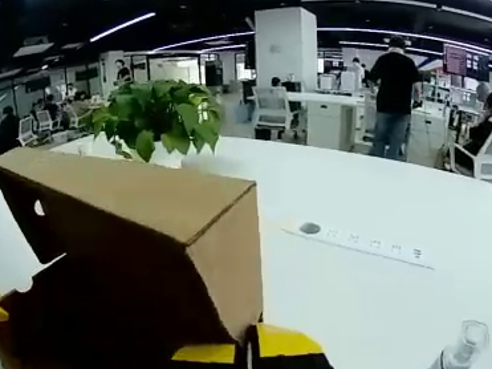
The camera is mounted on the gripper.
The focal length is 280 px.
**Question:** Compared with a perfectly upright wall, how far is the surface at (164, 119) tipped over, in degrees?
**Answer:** about 9°

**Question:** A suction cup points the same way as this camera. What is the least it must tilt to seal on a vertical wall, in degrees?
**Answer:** about 23°

